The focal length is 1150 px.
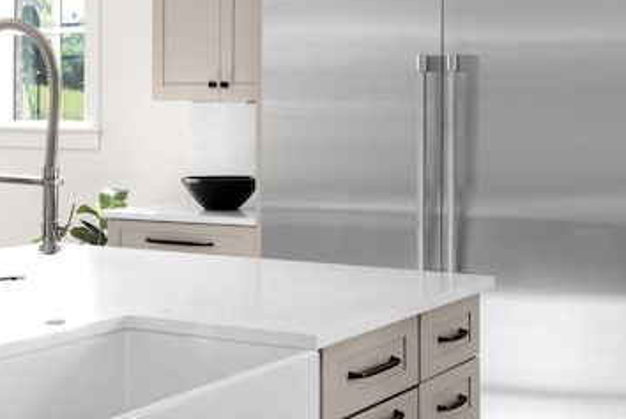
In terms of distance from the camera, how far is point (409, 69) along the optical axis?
394 cm

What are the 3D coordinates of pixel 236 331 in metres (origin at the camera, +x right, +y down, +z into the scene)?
(-0.13, 0.21, 2.01)

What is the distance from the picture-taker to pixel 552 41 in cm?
371

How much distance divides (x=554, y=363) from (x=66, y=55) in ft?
10.0

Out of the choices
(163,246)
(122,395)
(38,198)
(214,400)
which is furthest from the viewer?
(38,198)

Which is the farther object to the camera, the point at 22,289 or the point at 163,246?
the point at 163,246

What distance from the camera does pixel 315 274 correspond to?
2651mm

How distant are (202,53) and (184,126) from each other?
28.7 inches

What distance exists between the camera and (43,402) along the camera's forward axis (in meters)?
1.97

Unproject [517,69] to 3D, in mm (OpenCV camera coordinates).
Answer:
(671, -459, 3769)

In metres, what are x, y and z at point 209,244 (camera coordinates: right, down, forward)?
(-0.40, 0.14, 4.44)

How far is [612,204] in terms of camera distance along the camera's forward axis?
143 inches

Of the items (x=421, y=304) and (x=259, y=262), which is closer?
(x=421, y=304)

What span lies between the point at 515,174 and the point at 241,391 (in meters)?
2.24

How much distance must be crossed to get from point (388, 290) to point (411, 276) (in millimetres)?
233

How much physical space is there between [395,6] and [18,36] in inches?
108

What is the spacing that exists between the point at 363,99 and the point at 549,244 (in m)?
0.83

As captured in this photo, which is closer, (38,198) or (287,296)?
(287,296)

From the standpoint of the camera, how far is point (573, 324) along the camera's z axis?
374 centimetres

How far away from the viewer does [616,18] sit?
3606 millimetres

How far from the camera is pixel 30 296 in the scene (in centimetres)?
232

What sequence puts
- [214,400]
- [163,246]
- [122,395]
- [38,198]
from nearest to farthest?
1. [214,400]
2. [122,395]
3. [163,246]
4. [38,198]

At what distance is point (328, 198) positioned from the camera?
13.5 feet
